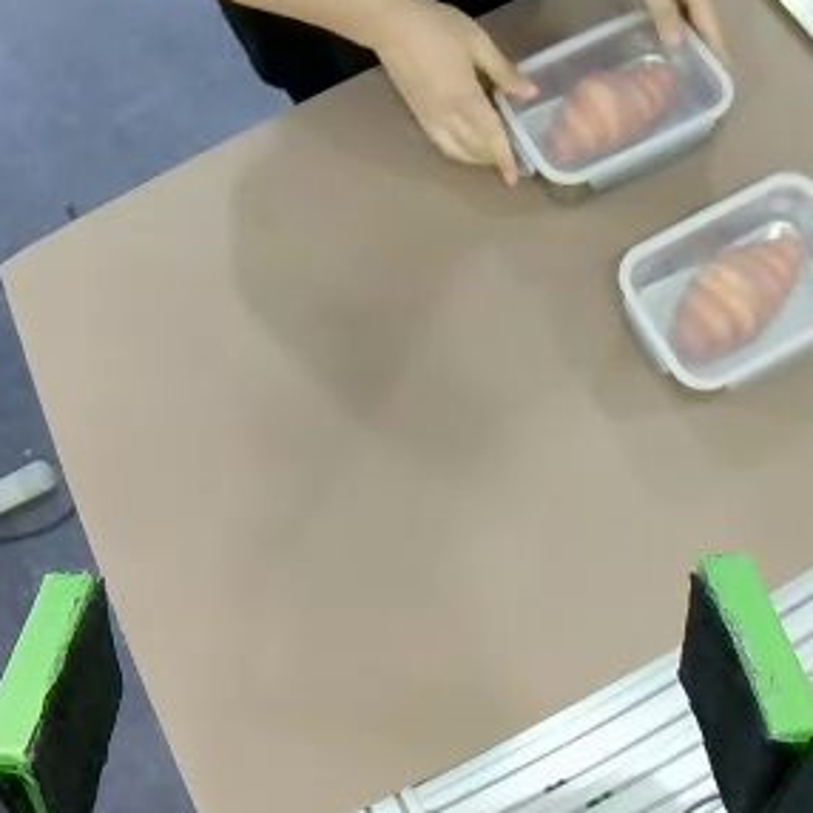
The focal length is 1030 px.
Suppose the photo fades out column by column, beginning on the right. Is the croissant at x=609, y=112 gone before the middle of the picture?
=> yes
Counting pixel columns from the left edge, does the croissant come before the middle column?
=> no
